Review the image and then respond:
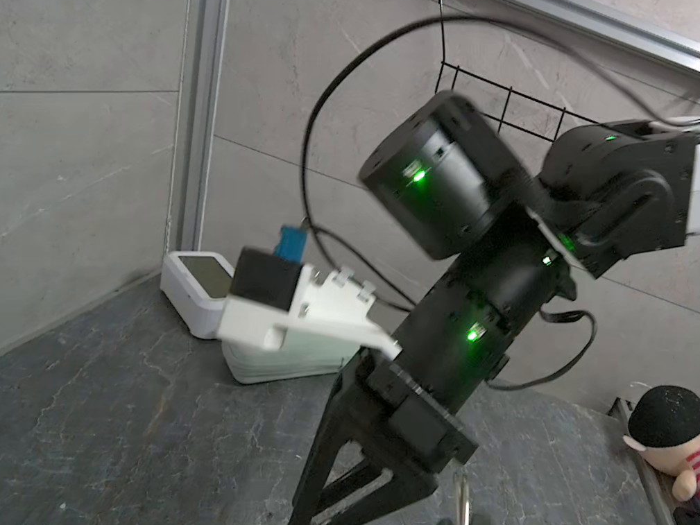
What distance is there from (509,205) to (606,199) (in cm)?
5.0

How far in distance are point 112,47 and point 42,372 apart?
1.049 ft

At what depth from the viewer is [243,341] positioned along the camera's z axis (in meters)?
0.249

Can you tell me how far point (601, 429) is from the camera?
59.7 centimetres

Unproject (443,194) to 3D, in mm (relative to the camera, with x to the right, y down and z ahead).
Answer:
(48, -32, 230)

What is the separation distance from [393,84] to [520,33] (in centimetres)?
17.8

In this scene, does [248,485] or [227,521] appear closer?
[227,521]

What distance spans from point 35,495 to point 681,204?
19.05 inches

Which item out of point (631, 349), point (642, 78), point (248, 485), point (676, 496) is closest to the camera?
point (248, 485)

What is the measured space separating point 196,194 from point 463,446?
0.631 meters

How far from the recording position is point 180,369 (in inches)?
22.08

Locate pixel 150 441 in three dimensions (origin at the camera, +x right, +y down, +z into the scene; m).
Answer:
(-0.169, 0.151, 0.468)

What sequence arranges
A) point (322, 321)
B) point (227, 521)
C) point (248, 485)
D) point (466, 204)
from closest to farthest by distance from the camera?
point (466, 204)
point (322, 321)
point (227, 521)
point (248, 485)

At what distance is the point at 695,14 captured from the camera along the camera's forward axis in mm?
507

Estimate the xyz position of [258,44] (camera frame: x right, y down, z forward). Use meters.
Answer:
(-0.111, -0.273, 0.689)

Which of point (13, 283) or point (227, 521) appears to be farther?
point (13, 283)

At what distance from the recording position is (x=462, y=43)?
0.602 m

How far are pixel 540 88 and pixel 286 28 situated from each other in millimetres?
345

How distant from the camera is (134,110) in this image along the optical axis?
25.31 inches

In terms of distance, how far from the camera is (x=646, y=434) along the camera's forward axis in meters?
0.538

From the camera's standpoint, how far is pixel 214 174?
765 millimetres

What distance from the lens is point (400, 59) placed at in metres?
0.635
